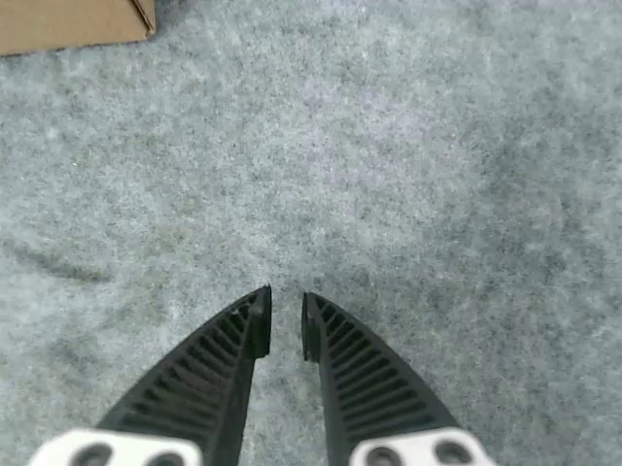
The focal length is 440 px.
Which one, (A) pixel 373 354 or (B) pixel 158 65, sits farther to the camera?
(B) pixel 158 65

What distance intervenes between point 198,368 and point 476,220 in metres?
0.10

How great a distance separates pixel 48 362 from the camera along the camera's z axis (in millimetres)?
144

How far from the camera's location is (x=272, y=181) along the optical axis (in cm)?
15.2

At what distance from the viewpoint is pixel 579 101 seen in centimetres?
15.4

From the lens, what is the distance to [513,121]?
6.03 inches

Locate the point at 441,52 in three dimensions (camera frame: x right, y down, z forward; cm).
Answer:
(4.8, -6.4, 15.8)

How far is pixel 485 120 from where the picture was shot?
0.503ft

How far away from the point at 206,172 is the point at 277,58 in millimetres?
49

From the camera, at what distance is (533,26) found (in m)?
0.16

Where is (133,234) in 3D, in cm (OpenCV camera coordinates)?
(-5.9, 0.1, 15.1)

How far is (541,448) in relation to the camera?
13.5 cm

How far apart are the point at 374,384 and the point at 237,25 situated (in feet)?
0.44

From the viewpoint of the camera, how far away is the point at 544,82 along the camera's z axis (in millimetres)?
155

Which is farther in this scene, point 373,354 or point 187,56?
point 187,56

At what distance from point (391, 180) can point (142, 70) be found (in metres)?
0.10

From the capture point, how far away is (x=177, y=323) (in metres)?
0.14

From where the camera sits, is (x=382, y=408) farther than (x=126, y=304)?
No

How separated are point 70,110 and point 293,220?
91 mm

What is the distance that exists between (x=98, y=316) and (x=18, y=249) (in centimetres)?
3.7

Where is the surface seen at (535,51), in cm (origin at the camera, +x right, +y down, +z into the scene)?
(8.1, -6.4, 15.7)
